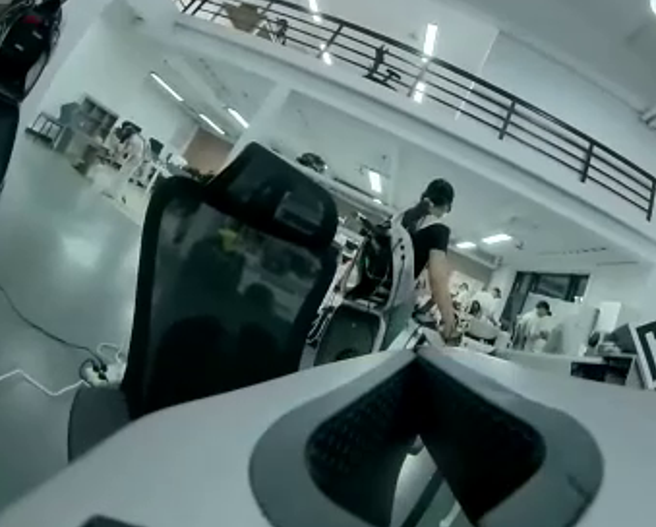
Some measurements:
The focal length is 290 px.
The depth at pixel (235, 372) is 2.4 feet.
The distance from the camera to pixel (502, 268) is 21.2 feet.
The depth offset of pixel (151, 121) relative to pixel (478, 169) is 11.5 feet.
As far as I can tell, pixel (494, 99) is 9.5 feet from the camera.
